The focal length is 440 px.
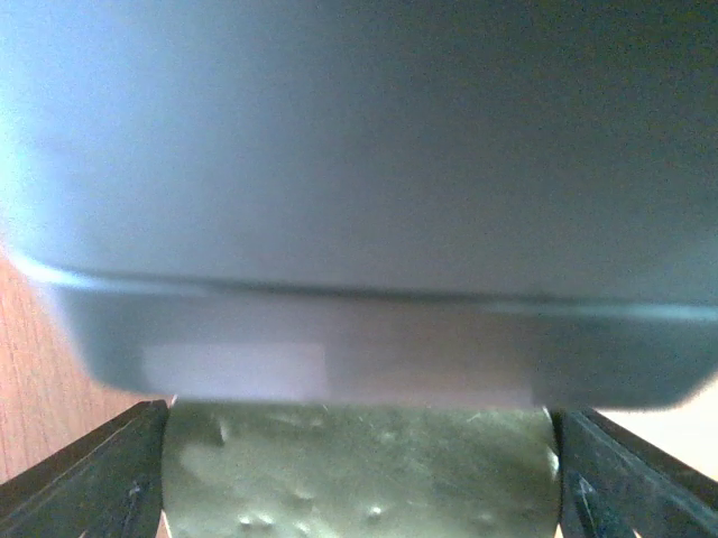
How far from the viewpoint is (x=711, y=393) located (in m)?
0.15

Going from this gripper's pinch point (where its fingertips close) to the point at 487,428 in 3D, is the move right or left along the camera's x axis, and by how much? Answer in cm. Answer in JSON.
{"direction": "right", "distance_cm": 2.6}

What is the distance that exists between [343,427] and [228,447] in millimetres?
24

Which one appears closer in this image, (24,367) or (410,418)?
(410,418)

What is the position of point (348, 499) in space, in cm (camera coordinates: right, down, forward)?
(-0.1, 4.6, 8.9)

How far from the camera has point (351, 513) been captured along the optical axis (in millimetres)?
88

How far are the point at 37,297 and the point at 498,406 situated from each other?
162mm

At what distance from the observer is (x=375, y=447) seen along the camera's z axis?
0.09 meters

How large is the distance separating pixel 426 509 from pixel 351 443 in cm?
2.0

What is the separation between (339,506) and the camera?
3.49 inches

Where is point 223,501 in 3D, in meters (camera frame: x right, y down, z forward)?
(-0.027, 0.047, 0.090)

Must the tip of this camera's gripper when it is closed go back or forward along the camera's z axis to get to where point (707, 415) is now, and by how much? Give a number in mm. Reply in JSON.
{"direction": "forward", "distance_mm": 51}

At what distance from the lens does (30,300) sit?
0.523ft

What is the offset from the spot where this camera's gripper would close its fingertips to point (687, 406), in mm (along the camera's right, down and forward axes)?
(112, 11, 51)

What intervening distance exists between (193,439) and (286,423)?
0.065 ft

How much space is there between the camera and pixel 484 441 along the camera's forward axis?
0.09 m

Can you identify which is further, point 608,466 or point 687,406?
point 687,406

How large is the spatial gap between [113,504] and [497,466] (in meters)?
0.07

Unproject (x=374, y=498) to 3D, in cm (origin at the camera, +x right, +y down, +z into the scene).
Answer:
(0.4, 4.6, 8.9)

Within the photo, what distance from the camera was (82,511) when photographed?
0.224 ft

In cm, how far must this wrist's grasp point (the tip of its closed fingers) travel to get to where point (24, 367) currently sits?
14.0

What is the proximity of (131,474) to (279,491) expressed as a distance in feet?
0.09

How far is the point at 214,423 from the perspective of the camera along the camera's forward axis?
3.61 inches

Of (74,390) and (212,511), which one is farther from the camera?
(74,390)

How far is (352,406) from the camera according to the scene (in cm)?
9.1
